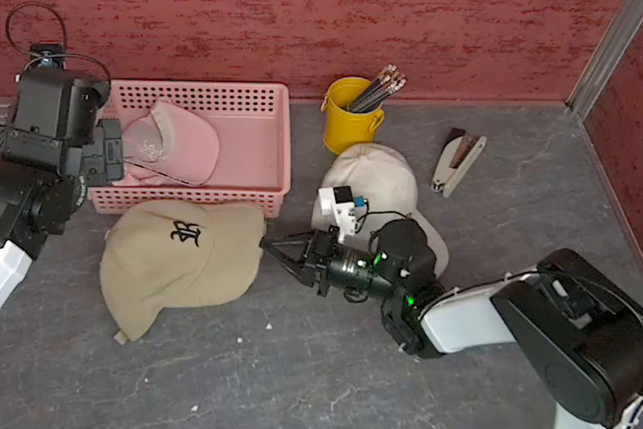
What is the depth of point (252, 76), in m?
1.212
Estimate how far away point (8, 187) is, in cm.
46.8
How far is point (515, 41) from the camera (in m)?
1.162
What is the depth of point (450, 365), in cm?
90.7
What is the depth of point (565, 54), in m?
1.183
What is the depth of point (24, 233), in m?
0.471
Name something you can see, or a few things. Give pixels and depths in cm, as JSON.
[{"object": "pink cloth in basket", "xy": [168, 146], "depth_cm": 113.5}, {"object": "yellow pencil cup", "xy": [346, 128], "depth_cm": 110.1}, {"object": "beige stapler", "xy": [458, 154], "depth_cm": 112.7}]
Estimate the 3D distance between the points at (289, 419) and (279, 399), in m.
0.030
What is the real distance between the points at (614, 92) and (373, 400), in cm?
74.8
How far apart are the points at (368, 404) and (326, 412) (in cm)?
6.1
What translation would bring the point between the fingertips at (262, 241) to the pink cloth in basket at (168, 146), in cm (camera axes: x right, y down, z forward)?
-16.7, -13.7, 27.1
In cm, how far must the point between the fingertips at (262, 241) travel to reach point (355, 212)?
13.6
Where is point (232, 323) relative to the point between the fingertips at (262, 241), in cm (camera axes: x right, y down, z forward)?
-4.3, 13.2, 7.7
